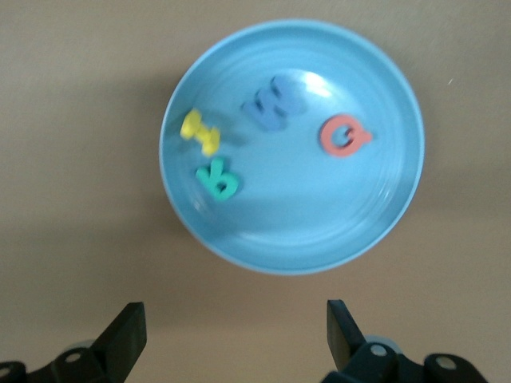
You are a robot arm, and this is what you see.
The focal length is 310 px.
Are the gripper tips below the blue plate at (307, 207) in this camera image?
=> yep
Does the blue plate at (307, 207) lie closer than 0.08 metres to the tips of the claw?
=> nope
